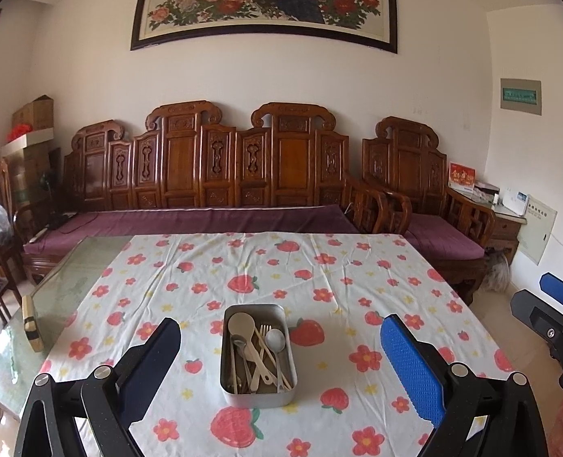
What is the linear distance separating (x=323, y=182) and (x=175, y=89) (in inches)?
45.05

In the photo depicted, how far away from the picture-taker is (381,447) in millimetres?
250

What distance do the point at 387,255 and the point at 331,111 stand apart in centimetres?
106.9

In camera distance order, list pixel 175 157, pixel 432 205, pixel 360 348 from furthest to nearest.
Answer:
1. pixel 432 205
2. pixel 175 157
3. pixel 360 348

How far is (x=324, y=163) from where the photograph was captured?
4.935ft

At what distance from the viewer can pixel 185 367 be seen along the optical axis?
388 millimetres

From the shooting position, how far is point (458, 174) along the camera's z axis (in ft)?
5.047

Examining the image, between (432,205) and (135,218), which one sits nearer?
(135,218)

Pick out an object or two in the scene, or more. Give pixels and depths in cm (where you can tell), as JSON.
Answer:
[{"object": "white cloth", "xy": [322, 281], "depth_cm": 66.4}, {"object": "small wooden block", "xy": [32, 328]}, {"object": "carved wooden sofa", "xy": [217, 184], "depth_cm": 148.7}, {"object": "grey metal tin", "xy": [257, 397], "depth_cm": 30.9}]

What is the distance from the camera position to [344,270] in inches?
28.18

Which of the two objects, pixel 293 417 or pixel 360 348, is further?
pixel 360 348

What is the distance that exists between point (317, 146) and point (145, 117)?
1.160 meters

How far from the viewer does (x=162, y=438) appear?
0.249 meters

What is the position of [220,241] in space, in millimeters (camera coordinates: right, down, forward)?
(-212, 43, 855)

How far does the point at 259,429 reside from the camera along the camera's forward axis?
29.2cm

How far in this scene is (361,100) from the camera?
1.435 m

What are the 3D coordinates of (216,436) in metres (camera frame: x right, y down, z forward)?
(-0.101, 0.314, 0.272)

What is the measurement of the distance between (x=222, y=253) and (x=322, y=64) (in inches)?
52.84
